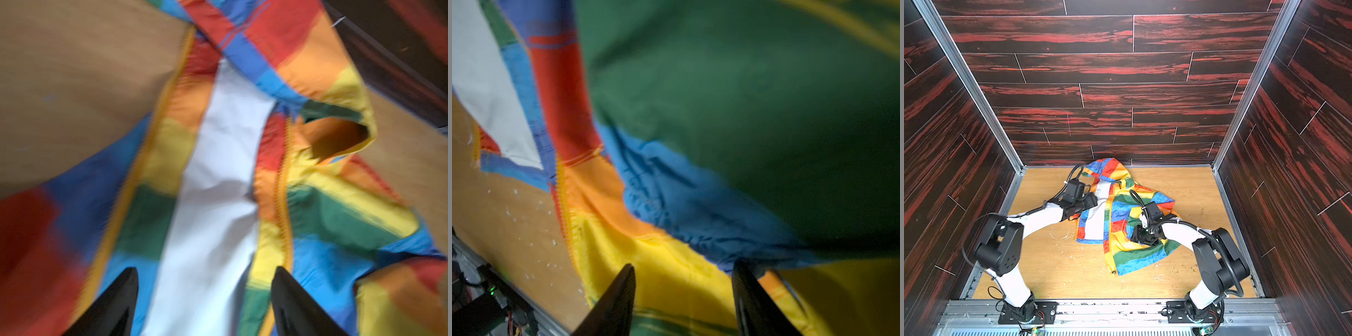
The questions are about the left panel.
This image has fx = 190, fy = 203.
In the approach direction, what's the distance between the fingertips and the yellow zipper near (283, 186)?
0.115 m
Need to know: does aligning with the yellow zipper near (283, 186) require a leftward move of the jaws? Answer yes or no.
no
